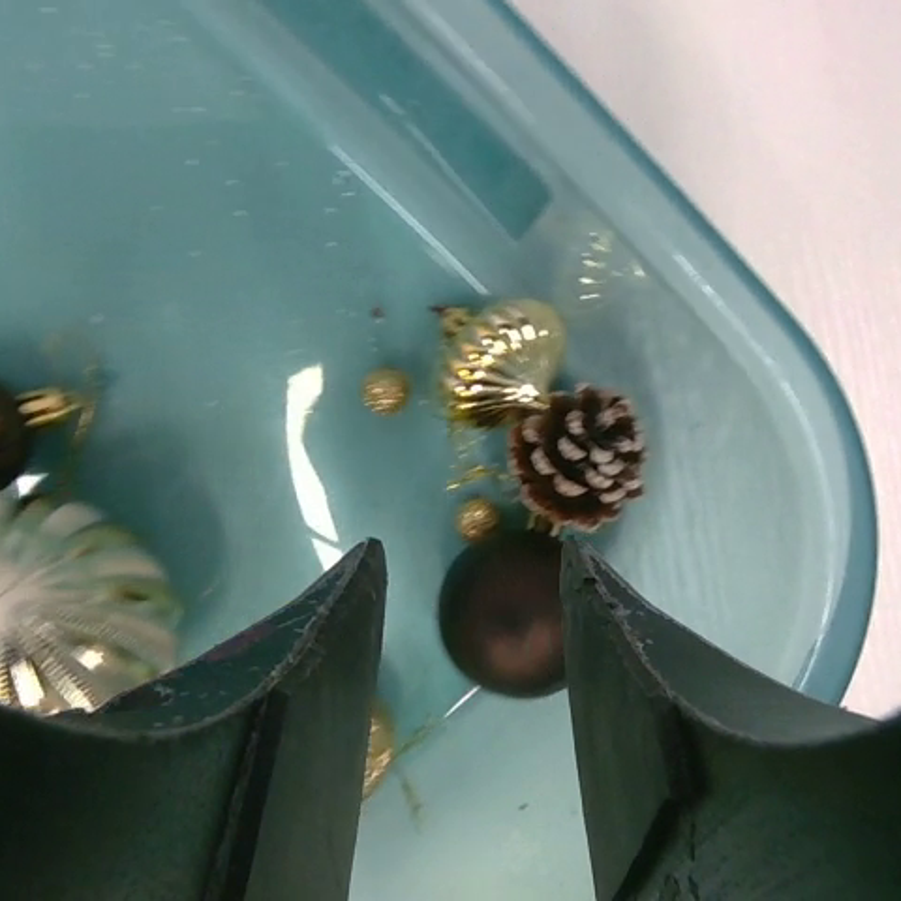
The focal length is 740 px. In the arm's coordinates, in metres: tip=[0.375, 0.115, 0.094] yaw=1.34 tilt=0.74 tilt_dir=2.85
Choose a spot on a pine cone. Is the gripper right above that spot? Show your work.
Pine cone: at (577, 455)
Going straight down, the gripper lands at: (461, 490)
Error right in the picture ≈ 0.029 m
Error up in the picture ≈ 0.015 m
Picture right, in the arm's axes = (cos(yaw), sin(yaw)) = (cos(1.34), sin(1.34)) = (0.229, 0.973)
Picture up, in the arm's axes = (-sin(yaw), cos(yaw)) = (-0.973, 0.229)
Move = error right · picture right + error up · picture up = 0.029 · (0.229, 0.973) + 0.015 · (-0.973, 0.229) = (-0.008, 0.032) m
Target = tip + move = (0.375, 0.115) + (-0.008, 0.032) = (0.367, 0.147) m
Distance to move = √((-0.008)² + 0.032²) = 0.033 m
Lined up (within 0.02 m)? 0.033 ≥ 0.02, so no
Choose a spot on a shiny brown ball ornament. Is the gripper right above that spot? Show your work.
Shiny brown ball ornament: at (498, 609)
Going straight down, the gripper lands at: (461, 490)
Error right in the picture ≈ 0.009 m
Error up in the picture ≈ -0.026 m
Picture right, in the arm's axes = (cos(yaw), sin(yaw)) = (cos(1.34), sin(1.34)) = (0.229, 0.973)
Picture up, in the arm's axes = (-sin(yaw), cos(yaw)) = (-0.973, 0.229)
Move = error right · picture right + error up · picture up = 0.009 · (0.229, 0.973) + (-0.026) · (-0.973, 0.229) = (0.027, 0.003) m
Target = tip + move = (0.375, 0.115) + (0.027, 0.003) = (0.402, 0.118) m
Distance to move = √(0.027² + 0.003²) = 0.027 m
Lined up (within 0.02 m)? 0.027 ≥ 0.02, so no
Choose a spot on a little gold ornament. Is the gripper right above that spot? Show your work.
Little gold ornament: at (502, 361)
Going straight down, the gripper lands at: (461, 490)
Error right in the picture ≈ 0.009 m
Error up in the picture ≈ 0.039 m
Picture right, in the arm's axes = (cos(yaw), sin(yaw)) = (cos(1.34), sin(1.34)) = (0.229, 0.973)
Picture up, in the arm's axes = (-sin(yaw), cos(yaw)) = (-0.973, 0.229)
Move = error right · picture right + error up · picture up = 0.009 · (0.229, 0.973) + 0.039 · (-0.973, 0.229) = (-0.036, 0.018) m
Target = tip + move = (0.375, 0.115) + (-0.036, 0.018) = (0.339, 0.133) m
Distance to move = √((-0.036)² + 0.018²) = 0.040 m
Lined up (within 0.02 m)? 0.040 ≥ 0.02, so no
